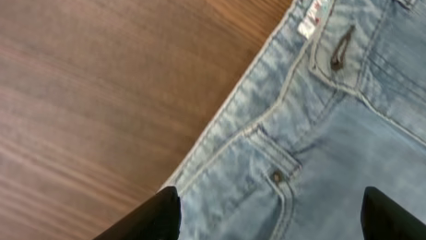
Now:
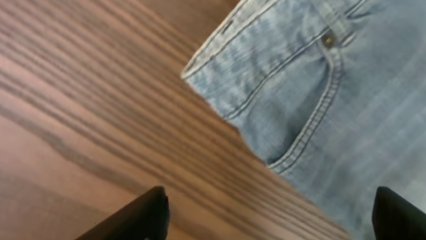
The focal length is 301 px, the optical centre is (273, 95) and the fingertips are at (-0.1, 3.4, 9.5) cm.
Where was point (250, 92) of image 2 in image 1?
[204, 238]
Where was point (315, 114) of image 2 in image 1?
[273, 238]
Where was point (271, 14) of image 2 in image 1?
[218, 166]
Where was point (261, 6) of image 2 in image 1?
[208, 157]
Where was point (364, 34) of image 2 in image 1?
[310, 166]
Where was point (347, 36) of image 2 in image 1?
[293, 170]
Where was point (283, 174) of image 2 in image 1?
out of view
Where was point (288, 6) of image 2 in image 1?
[233, 156]
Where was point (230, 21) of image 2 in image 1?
[181, 172]
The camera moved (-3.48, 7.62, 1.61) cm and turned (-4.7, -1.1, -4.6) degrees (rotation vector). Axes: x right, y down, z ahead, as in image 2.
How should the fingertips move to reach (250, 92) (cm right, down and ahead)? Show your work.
In image 1: (204, 238)
Lens distortion: small
With the camera's turn undone = (204, 238) rotated by (4.7, 1.1, 4.6) degrees = (202, 203)
Parallax in y = 203 - 92 = 111 px
Pixels from centre = 203 - 95 = 108 px
Depth = (focal length * move down - pixels from centre * move ahead) / parallax = (301 * 7.62 - 108 * 1.61) / 111 = (2293.62 - 173.88) / 111 = 2119.74 / 111 = 19.1 cm
Right of the camera = (x - centre x) * depth / focal length = (250 - 273) * 19.1 / 301 = -1.5 cm
Down from the camera = (y - centre y) * depth / focal length = (92 - 95) * 19.1 / 301 = -0.2 cm
From the fingertips = (right, down, depth) - fingertips = (-1.5, -0.2, 19.1) - (-0.1, 3.4, 9.5) = (-1.4, -3.6, 9.6) cm
Between the fingers? no
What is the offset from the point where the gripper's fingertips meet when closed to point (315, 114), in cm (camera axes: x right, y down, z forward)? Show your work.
In image 1: (273, 238)
Lens distortion: small
With the camera's turn undone = (273, 238) rotated by (4.7, 1.1, 4.6) degrees = (269, 209)
Parallax in y = 209 - 114 = 95 px
Pixels from centre = 209 - 95 = 114 px
Depth = (focal length * move down - pixels from centre * move ahead) / parallax = (301 * 7.62 - 114 * 1.61) / 95 = (2293.62 - 183.54) / 95 = 2110.08 / 95 = 22.2 cm
Right of the camera = (x - centre x) * depth / focal length = (315 - 273) * 22.2 / 301 = 3.1 cm
Down from the camera = (y - centre y) * depth / focal length = (114 - 95) * 22.2 / 301 = 1.4 cm
From the fingertips = (right, down, depth) - fingertips = (3.1, 1.4, 22.2) - (-0.1, 3.4, 9.5) = (3.2, -2.0, 12.7) cm
Between the fingers? no
